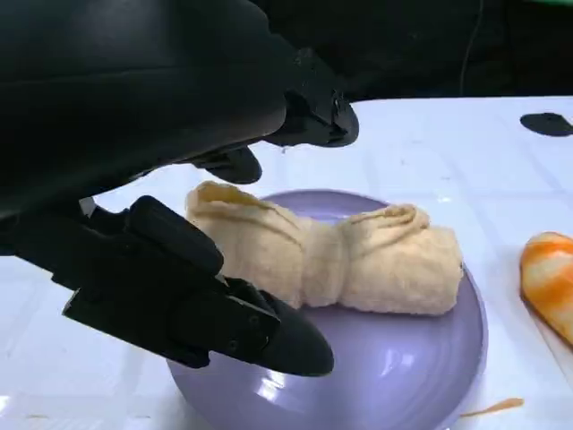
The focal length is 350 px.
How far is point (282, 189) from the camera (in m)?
0.341
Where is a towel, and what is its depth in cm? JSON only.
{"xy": [332, 259], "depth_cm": 20.8}
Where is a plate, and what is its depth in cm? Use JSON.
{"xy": [402, 377], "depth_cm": 19.8}
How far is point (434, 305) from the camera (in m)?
0.208
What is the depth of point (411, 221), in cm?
21.2
